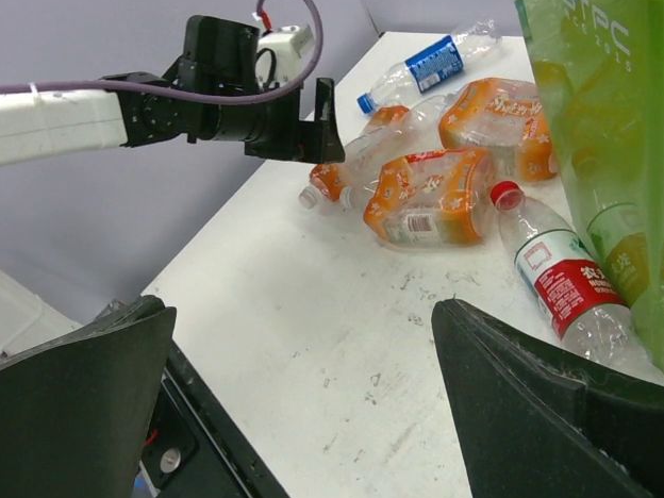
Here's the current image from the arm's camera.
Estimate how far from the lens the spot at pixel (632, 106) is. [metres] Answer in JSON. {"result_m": 0.200}
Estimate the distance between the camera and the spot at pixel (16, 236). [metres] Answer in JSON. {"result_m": 0.680}
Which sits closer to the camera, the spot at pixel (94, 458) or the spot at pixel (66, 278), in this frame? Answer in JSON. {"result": "spot at pixel (94, 458)"}
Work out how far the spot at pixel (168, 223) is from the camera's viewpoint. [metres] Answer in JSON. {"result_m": 0.831}
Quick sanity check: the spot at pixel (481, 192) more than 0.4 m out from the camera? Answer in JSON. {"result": true}
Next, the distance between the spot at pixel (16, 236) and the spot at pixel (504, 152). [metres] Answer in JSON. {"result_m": 0.701}
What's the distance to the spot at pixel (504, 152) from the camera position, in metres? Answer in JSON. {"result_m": 0.531}
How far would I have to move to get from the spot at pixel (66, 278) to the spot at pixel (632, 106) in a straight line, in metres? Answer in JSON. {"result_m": 0.801}
